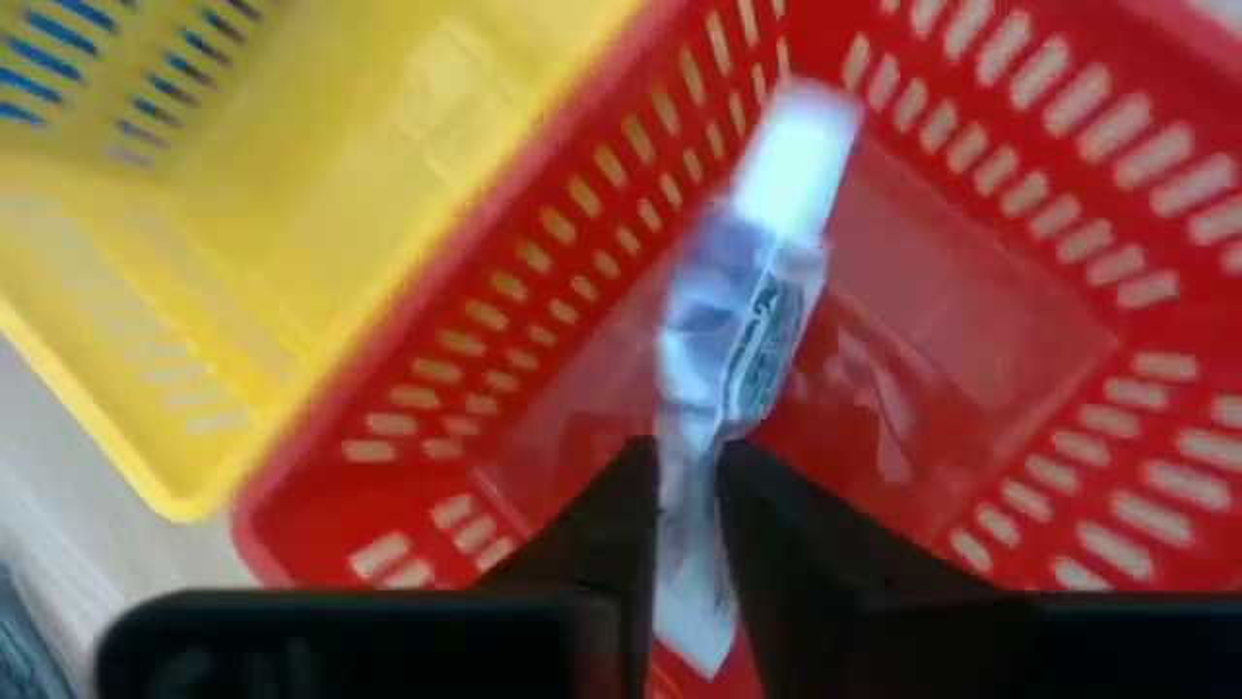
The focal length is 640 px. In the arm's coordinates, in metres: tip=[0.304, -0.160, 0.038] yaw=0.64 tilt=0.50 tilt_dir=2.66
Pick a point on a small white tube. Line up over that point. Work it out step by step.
Small white tube: at (738, 309)
Going straight down, the gripper lands at: (687, 462)
Gap right in the image ≈ 0.009 m
Gap up in the image ≈ 0.026 m
Image right, in the arm's axes = (cos(yaw), sin(yaw)) = (cos(0.64), sin(0.64)) = (0.802, 0.597)
Image up, in the arm's axes = (-sin(yaw), cos(yaw)) = (-0.597, 0.802)
Move = gap right · image right + gap up · image up = 0.009 · (0.802, 0.597) + 0.026 · (-0.597, 0.802) = (-0.008, 0.026) m
Goal = tip + move = (0.304, -0.160) + (-0.008, 0.026) = (0.296, -0.134) m
Length of the move = √((-0.008)² + 0.026²) = 0.027 m
Lined up before moving (within 0.02 m)? 0.027 ≥ 0.02, so no
